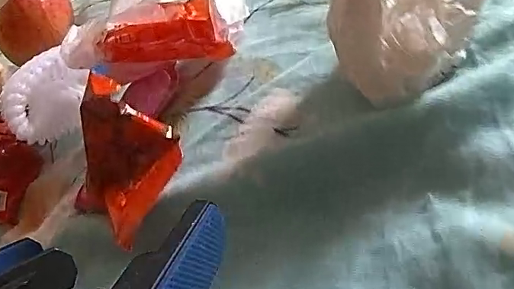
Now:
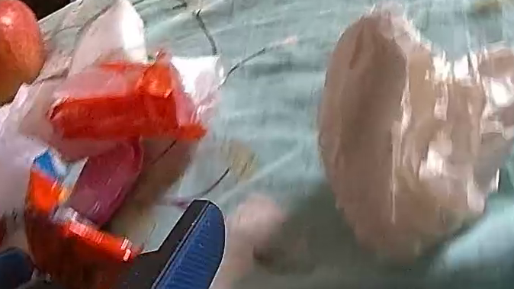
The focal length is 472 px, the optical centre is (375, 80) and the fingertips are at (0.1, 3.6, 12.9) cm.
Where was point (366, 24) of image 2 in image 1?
out of view
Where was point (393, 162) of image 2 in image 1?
[383, 27]
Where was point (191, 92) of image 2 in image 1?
[225, 16]
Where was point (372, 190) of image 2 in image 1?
[367, 43]
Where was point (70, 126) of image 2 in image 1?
[119, 49]
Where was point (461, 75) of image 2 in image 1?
out of view
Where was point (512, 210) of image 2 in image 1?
[476, 71]
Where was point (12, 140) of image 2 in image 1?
[60, 74]
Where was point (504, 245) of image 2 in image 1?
[469, 90]
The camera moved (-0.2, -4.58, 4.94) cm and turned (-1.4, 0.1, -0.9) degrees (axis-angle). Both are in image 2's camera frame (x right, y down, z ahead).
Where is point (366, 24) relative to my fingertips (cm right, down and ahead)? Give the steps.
Match in image 1: out of view, so can't triangulate
Depth by eye ~ 11.2 cm
Right of the camera = (x - centre x) * depth / focal length = (366 - 375) * 11.2 / 472 = -0.2 cm
Down from the camera = (y - centre y) * depth / focal length = (24 - 80) * 11.2 / 472 = -1.3 cm
Offset = (right, down, depth) - fingertips = (-0.2, -1.3, 11.2) - (0.1, 3.6, 12.9) = (-0.3, -4.9, -1.7) cm
If I closed now, would that point be between the fingertips? no
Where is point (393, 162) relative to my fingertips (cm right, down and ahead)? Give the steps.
Match in image 1: (383, 27)
Lens distortion: small
Without the rotation = (383, 27) rotated by (1.4, -0.1, 0.9) degrees = (383, 15)
Disparity in y = 15 - 162 = -147 px
Pixels from centre = 15 - 80 = -65 px
Depth = (focal length * move down - pixels from centre * move ahead) / disparity = (472 * (-4.58) - (-65) * 4.94) / (-147) = (-2161.76 - (-321.1)) / (-147) = -1840.66 / (-147) = 12.5 cm
Right of the camera = (x - centre x) * depth / focal length = (393 - 375) * 12.5 / 472 = 0.5 cm
Down from the camera = (y - centre y) * depth / focal length = (162 - 80) * 12.5 / 472 = 2.2 cm
Offset = (right, down, depth) - fingertips = (0.5, 2.2, 12.5) - (0.1, 3.6, 12.9) = (0.4, -1.4, -0.4) cm
If I closed now, would that point be between the fingertips? maybe
